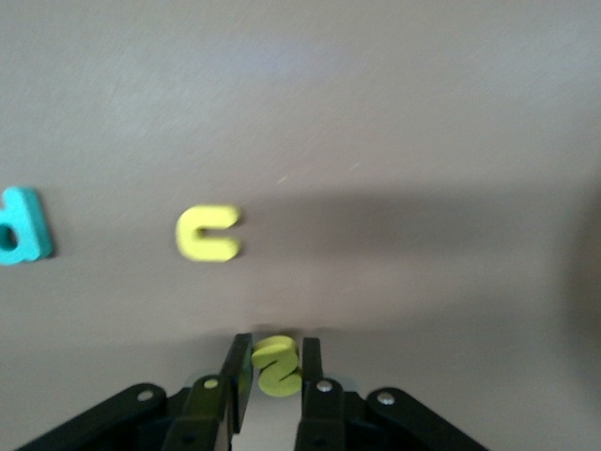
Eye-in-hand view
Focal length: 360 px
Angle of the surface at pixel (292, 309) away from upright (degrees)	90
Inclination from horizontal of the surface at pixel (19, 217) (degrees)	1
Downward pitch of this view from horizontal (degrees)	80
